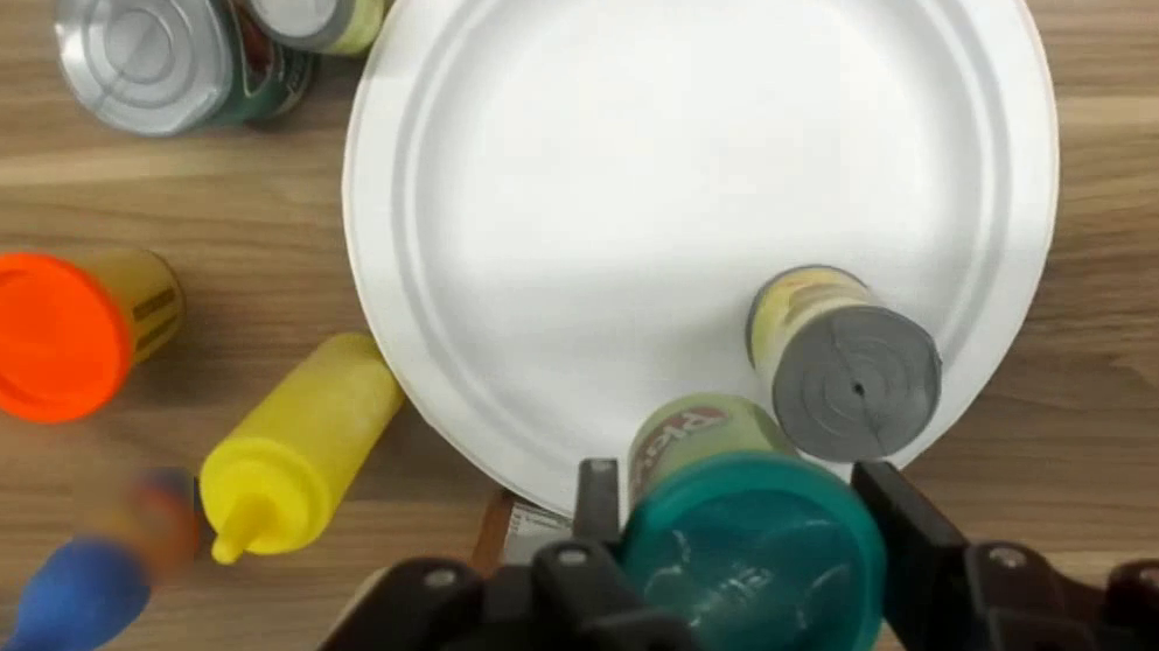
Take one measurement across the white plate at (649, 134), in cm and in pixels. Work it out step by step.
Actual size: about 21.8 cm
Opposite edges: (349, 242), (1049, 242)
Apparent size = 1049 - 349 = 700 px
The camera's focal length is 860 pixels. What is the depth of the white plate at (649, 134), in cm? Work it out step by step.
Depth = focal length * actual size / apparent size = 860 * 21.8 / 700 = 26.8 cm
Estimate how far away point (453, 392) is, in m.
0.288
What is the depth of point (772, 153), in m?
0.273
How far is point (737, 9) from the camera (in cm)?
25.9
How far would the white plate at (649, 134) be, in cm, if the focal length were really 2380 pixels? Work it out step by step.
Depth = focal length * actual size / apparent size = 2380 * 21.8 / 700 = 74.1 cm
